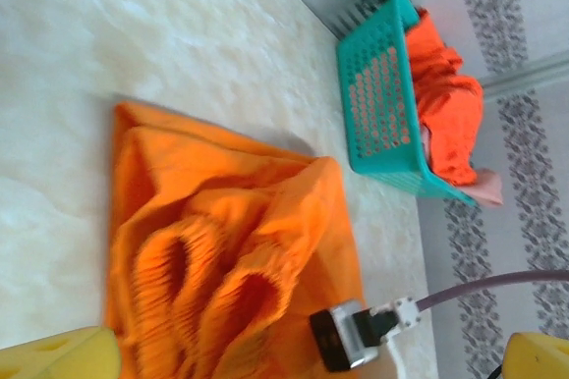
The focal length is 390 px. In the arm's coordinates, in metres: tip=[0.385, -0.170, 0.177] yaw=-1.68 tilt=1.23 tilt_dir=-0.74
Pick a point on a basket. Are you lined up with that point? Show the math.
Basket: at (378, 98)
Where the gripper would land if it went straight down: (3, 357)
Gap right in the picture ≈ 0.294 m
Gap up in the picture ≈ 0.314 m
Picture right, in the arm's axes = (cos(yaw), sin(yaw)) = (cos(-1.68), sin(-1.68)) = (-0.109, -0.994)
Picture up, in the arm's axes = (-sin(yaw), cos(yaw)) = (0.994, -0.109)
Move = gap right × picture right + gap up × picture up = 0.294 × (-0.109, -0.994) + 0.314 × (0.994, -0.109) = (0.280, -0.326) m
Goal = tip + move = (0.385, -0.170) + (0.280, -0.326) = (0.665, -0.496) m
Distance to move = √(0.280² + (-0.326)²) = 0.430 m
Lined up (within 0.02 m)? 0.430 ≥ 0.02, so no
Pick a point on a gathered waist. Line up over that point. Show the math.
Gathered waist: at (211, 295)
Where the gripper would land if it went straight down: (3, 357)
Gap right in the picture ≈ 0.079 m
Gap up in the picture ≈ 0.037 m
Picture right, in the arm's axes = (cos(yaw), sin(yaw)) = (cos(-1.68), sin(-1.68)) = (-0.109, -0.994)
Picture up, in the arm's axes = (-sin(yaw), cos(yaw)) = (0.994, -0.109)
Move = gap right × picture right + gap up × picture up = 0.079 × (-0.109, -0.994) + 0.037 × (0.994, -0.109) = (0.028, -0.083) m
Goal = tip + move = (0.385, -0.170) + (0.028, -0.083) = (0.413, -0.253) m
Distance to move = √(0.028² + (-0.083)²) = 0.088 m
Lined up before moving (within 0.02 m)? 0.088 ≥ 0.02, so no
